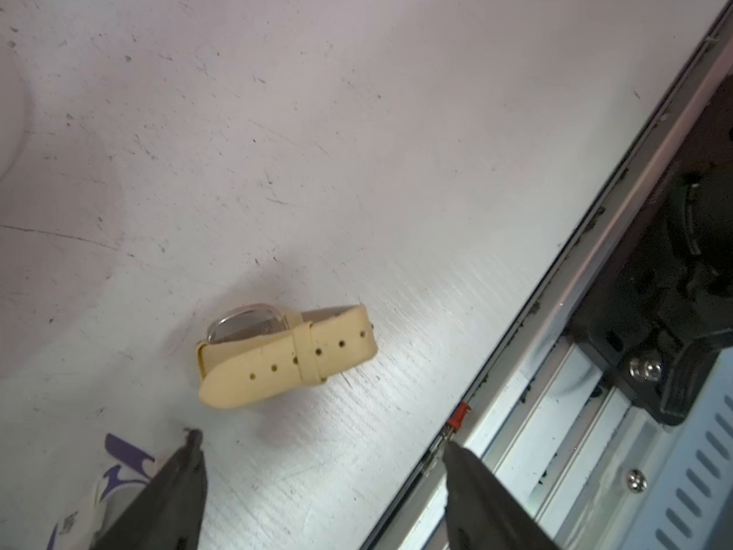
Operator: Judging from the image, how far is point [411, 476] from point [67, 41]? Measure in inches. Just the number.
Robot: 9.0
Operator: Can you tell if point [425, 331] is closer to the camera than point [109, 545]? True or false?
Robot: False.
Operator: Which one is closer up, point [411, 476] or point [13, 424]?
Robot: point [13, 424]
